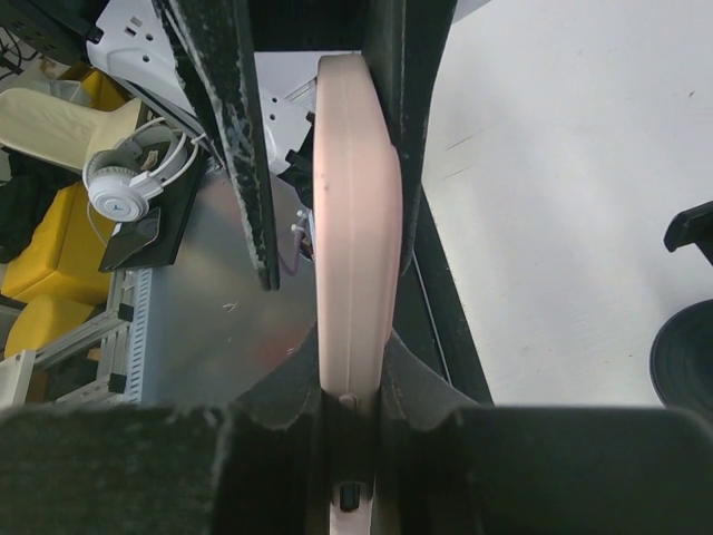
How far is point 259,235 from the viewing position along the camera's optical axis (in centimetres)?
9.8

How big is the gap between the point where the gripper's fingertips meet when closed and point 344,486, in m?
0.062

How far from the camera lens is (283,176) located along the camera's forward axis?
1.488 ft

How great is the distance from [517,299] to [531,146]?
17.8cm

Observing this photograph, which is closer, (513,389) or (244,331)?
(513,389)

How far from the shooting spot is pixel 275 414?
71 millimetres

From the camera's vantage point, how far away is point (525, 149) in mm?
476

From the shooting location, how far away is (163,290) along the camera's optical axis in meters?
0.718

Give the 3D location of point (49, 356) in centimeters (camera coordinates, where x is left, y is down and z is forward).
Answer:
(53.0, 14.2, 73.9)

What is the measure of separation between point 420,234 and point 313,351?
40.9 cm

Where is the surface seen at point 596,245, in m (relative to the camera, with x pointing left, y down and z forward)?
(-0.220, -0.026, 0.397)

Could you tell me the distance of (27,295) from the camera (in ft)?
5.685

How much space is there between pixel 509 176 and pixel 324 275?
45.1cm

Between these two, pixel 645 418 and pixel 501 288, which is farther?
pixel 501 288

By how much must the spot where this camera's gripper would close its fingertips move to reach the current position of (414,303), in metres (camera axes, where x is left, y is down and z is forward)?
(-0.063, 0.015, 0.318)

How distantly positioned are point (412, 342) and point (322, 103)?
0.388 meters

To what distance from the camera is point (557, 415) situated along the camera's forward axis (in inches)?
1.33

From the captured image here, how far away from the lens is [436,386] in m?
0.087

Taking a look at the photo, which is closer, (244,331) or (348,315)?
(348,315)

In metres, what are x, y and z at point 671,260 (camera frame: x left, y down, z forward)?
(-0.263, -0.011, 0.362)

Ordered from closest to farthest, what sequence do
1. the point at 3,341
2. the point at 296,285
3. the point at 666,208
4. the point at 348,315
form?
1. the point at 348,315
2. the point at 666,208
3. the point at 296,285
4. the point at 3,341

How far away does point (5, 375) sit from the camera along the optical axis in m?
0.730

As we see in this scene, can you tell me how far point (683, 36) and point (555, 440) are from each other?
1.861 ft

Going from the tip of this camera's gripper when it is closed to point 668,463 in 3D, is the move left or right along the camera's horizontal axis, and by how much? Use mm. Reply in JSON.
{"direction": "right", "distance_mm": 24}

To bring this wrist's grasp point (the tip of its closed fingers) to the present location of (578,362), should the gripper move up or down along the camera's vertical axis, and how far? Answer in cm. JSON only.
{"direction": "down", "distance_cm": 5.8}

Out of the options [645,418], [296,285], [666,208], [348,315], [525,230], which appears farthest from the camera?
[296,285]

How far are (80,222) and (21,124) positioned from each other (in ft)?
1.682
